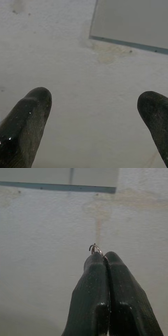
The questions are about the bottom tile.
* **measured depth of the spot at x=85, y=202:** 28.6 cm
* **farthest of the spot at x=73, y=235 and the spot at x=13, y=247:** the spot at x=13, y=247
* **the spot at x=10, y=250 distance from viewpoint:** 40.3 cm
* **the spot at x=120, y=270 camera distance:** 7.2 cm
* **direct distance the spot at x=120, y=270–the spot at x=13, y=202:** 33.2 cm
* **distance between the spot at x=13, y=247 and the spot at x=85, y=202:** 23.7 cm
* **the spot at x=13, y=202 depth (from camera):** 32.5 cm
